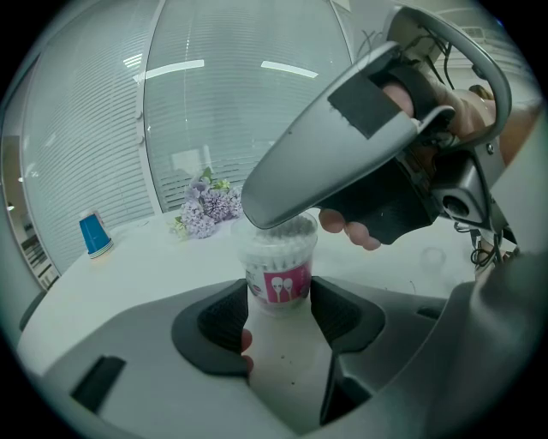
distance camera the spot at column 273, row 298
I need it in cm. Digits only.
6.0
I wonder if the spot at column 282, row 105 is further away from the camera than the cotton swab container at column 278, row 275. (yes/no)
Yes.
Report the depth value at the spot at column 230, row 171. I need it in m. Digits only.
0.471
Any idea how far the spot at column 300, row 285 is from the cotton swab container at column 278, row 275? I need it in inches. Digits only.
0.6
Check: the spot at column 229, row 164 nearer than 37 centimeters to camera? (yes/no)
No.
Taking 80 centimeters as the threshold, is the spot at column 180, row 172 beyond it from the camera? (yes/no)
No.
